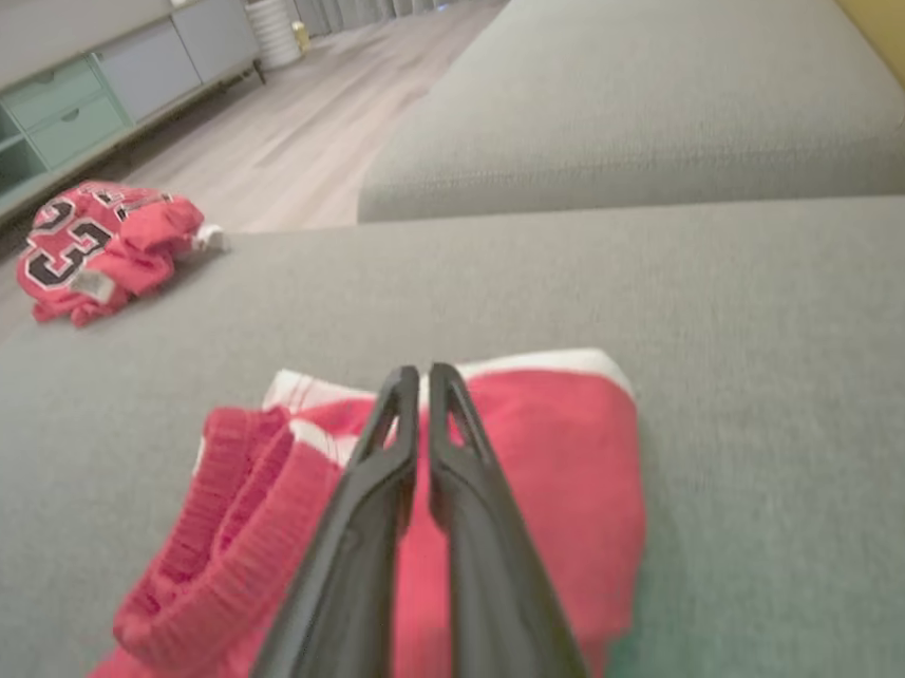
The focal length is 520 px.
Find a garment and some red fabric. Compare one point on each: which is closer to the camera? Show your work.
Garment: at (550, 396), depth ≈ 16.0 cm
Red fabric: at (109, 246), depth ≈ 45.3 cm
Depths: 16.0 < 45.3
Answer: garment
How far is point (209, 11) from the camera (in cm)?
259.6
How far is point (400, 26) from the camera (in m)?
3.239
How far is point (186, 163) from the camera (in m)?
2.202
